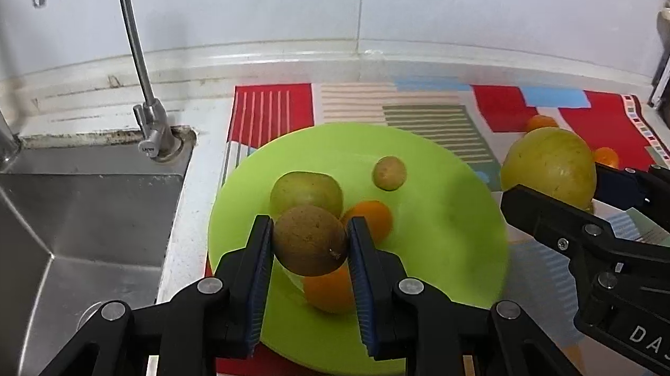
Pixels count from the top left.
nearer the camera, the brown kiwi-like fruit at (310, 239) or the lime-green plate: brown kiwi-like fruit
the green fruit at (306, 193)–the small brown fruit at (388, 173) distance (cm): 8
the small brown fruit at (388, 173)_width (cm): 3
farther one between the small brown fruit at (388, 173) and the green fruit at (306, 193): small brown fruit
